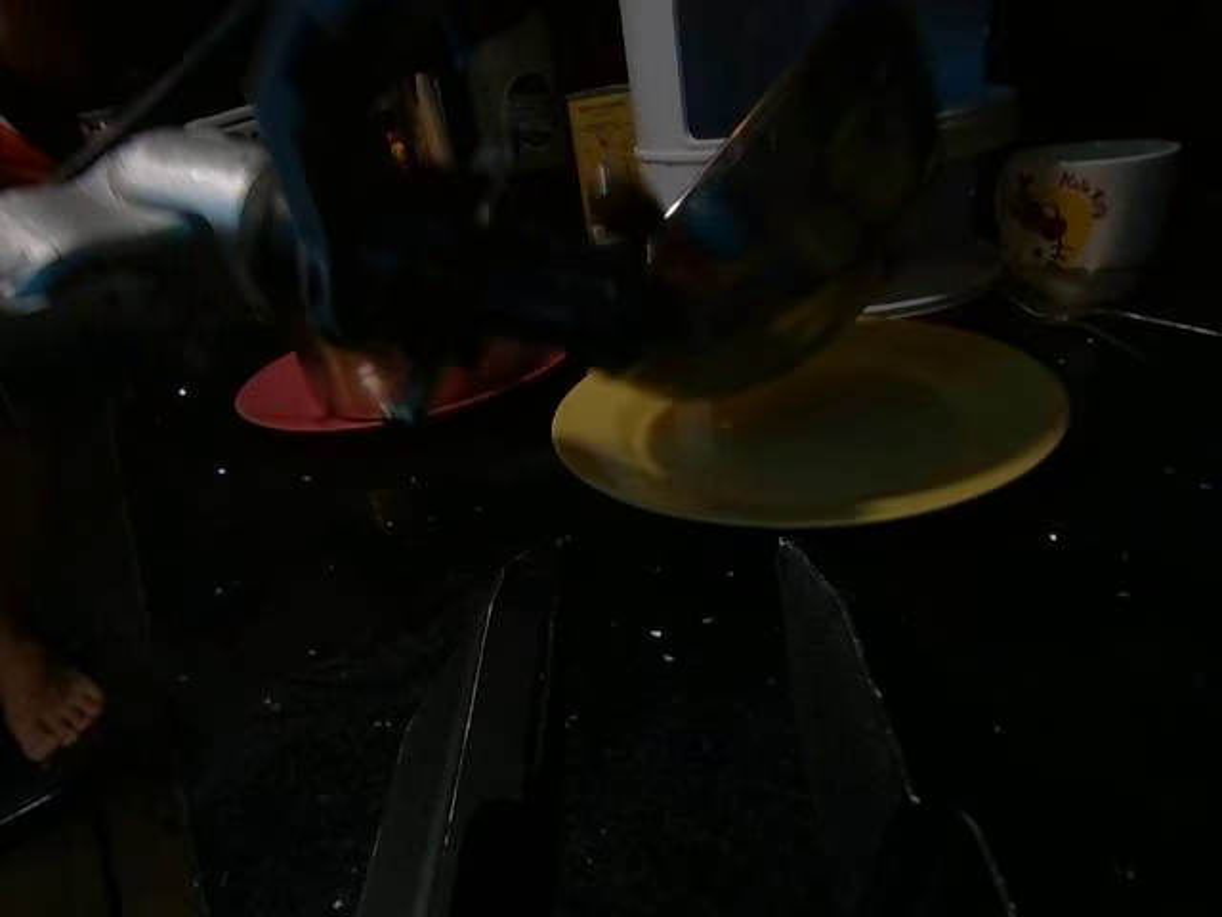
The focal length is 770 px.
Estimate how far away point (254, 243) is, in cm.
25.9
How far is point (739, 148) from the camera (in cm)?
21.9
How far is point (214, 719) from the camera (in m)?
0.23
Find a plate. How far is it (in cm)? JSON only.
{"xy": [913, 419], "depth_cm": 31.9}
